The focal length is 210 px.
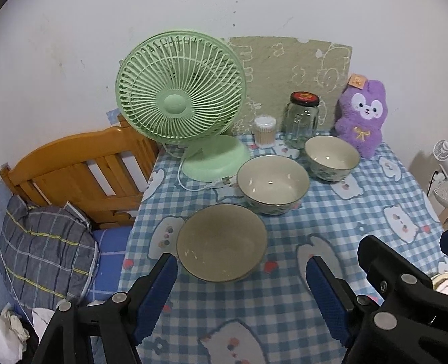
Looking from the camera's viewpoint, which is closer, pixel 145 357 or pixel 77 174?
pixel 145 357

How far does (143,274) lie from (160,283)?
265mm

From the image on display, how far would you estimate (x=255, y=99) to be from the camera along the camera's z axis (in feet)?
1.665

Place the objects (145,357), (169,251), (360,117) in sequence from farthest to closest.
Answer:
(360,117) → (169,251) → (145,357)

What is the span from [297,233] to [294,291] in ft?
0.354

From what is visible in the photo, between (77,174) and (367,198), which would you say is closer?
(367,198)

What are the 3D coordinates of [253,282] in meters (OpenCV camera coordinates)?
(0.043, 0.153, 0.285)

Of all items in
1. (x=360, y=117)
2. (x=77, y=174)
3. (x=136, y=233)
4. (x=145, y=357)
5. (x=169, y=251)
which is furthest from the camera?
(x=77, y=174)

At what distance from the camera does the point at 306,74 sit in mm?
447

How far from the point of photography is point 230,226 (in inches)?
12.20

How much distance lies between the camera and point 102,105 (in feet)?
1.620

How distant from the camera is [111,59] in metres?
0.406

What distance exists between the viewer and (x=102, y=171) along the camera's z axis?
63.5cm

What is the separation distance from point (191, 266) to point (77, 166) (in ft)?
2.066

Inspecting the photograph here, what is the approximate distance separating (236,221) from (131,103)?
0.822ft

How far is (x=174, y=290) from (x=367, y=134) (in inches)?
21.63

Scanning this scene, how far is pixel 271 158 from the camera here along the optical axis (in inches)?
15.30

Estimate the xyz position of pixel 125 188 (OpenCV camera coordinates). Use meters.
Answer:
(-0.362, 0.018, 0.696)

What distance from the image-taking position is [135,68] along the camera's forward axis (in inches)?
9.90

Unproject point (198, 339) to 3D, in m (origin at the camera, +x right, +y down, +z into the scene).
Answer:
(-0.041, 0.222, 0.230)

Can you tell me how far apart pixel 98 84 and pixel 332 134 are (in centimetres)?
68.4

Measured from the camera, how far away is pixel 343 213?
353 millimetres

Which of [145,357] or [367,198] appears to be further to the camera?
[367,198]
